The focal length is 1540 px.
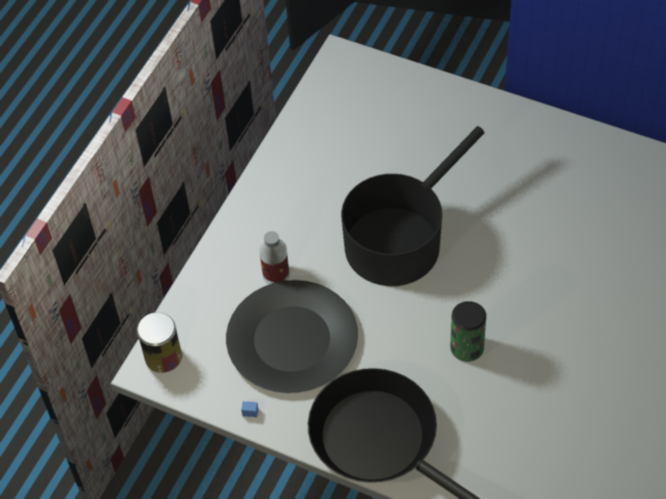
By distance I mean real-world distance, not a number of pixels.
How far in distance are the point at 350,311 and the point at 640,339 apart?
1.856 feet

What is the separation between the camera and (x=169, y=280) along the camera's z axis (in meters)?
3.550

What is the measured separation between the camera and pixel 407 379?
2905 mm

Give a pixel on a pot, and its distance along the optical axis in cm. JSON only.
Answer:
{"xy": [396, 223], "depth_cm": 316.1}

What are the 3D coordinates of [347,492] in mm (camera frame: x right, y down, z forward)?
(34, 567, 3593)

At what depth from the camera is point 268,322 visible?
3.037 m

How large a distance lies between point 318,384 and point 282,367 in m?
0.085

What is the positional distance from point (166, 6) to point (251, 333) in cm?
175.1

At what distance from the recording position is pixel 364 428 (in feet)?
9.496

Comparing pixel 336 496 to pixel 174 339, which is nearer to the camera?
pixel 174 339

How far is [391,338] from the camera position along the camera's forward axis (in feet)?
9.871

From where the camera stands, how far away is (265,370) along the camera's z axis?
116.91 inches

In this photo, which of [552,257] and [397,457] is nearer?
[397,457]

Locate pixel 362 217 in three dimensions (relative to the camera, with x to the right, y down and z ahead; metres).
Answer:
(0.061, -0.066, 3.173)

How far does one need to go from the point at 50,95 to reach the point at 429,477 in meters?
1.999

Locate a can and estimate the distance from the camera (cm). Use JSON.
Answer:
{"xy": [159, 342], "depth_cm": 289.6}

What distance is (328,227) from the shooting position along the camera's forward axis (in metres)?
3.167

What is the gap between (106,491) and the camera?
3620mm

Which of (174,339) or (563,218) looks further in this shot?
(563,218)
